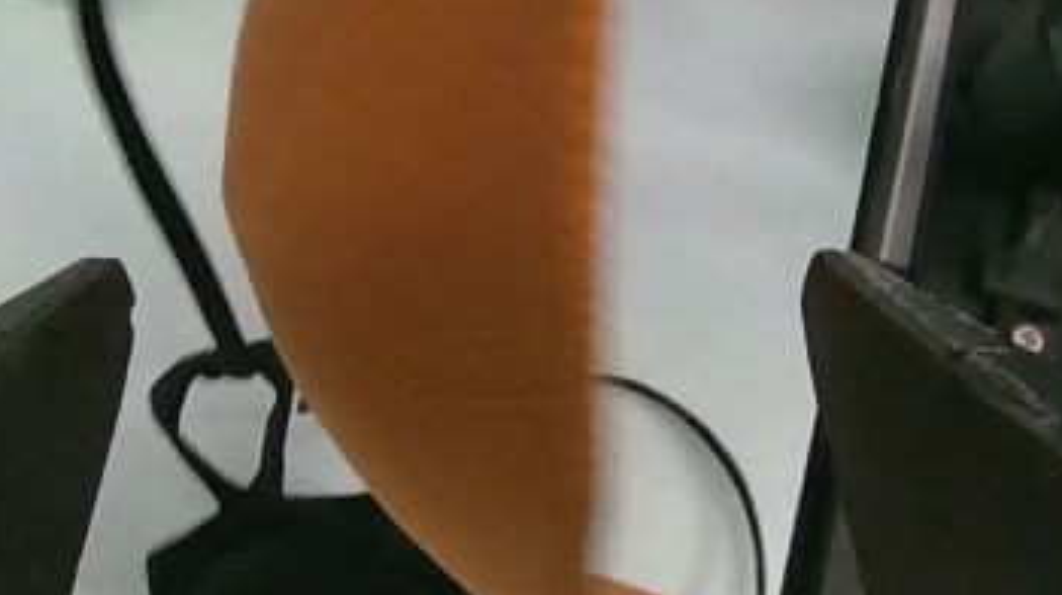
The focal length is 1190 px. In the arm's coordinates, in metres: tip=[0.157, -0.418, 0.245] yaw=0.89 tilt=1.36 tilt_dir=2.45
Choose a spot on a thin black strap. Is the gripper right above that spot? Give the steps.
Thin black strap: at (219, 317)
Spot straight below the gripper: (444, 546)
Gap right in the picture ≈ -0.072 m
Gap up in the picture ≈ 0.070 m
Picture right, in the arm's axes = (cos(yaw), sin(yaw)) = (cos(0.89), sin(0.89)) = (0.629, 0.777)
Picture up, in the arm's axes = (-sin(yaw), cos(yaw)) = (-0.777, 0.629)
Move = gap right · picture right + gap up · picture up = -0.072 · (0.629, 0.777) + 0.070 · (-0.777, 0.629) = (-0.100, -0.012) m
Goal = tip + move = (0.157, -0.418) + (-0.100, -0.012) = (0.057, -0.430) m
Length of the move = √((-0.100)² + (-0.012)²) = 0.101 m
Lined up (within 0.02 m)? 0.101 ≥ 0.02, so no
